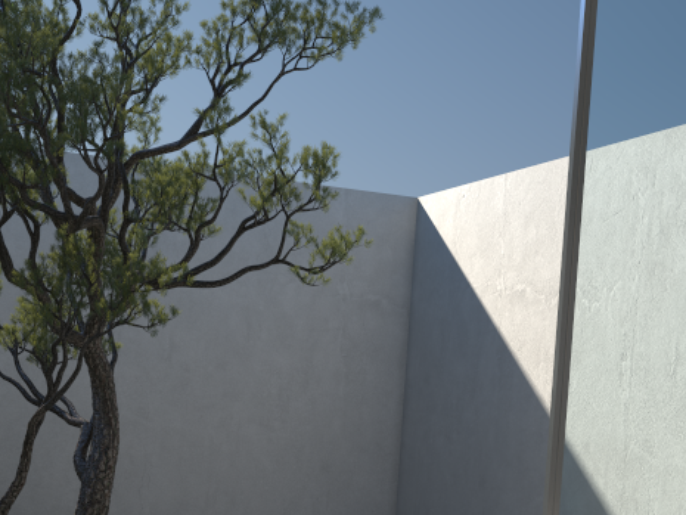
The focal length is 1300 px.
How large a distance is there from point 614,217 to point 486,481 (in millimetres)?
5271

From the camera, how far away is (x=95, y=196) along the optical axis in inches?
209

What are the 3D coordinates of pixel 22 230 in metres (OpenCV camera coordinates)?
(-2.22, -0.19, 9.05)

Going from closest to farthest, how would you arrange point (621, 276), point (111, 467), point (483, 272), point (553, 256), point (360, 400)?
point (621, 276)
point (111, 467)
point (553, 256)
point (483, 272)
point (360, 400)

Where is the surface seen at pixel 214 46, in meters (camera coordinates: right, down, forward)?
(-0.58, -0.94, 6.07)

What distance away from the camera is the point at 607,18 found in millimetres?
3988

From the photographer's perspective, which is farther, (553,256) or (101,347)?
(553,256)

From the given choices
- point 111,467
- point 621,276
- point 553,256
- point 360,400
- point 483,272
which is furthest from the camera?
point 360,400

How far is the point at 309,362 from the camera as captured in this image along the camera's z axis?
9880mm

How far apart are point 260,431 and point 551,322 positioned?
7.91 ft

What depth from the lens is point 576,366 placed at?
3.86 metres

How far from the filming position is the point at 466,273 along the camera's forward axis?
9545 mm

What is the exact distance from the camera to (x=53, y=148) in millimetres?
5469

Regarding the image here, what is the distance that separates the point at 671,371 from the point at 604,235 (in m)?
0.47

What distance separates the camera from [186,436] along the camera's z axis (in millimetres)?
9415

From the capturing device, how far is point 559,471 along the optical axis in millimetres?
3799

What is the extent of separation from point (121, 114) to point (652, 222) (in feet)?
7.03

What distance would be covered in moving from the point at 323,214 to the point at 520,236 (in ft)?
5.58

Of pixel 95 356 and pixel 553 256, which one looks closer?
pixel 95 356

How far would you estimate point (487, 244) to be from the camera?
30.6 ft

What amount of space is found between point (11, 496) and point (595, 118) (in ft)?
11.0

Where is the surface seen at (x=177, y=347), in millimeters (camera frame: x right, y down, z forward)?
(-1197, 644, 9450)

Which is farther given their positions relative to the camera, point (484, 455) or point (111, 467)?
point (484, 455)
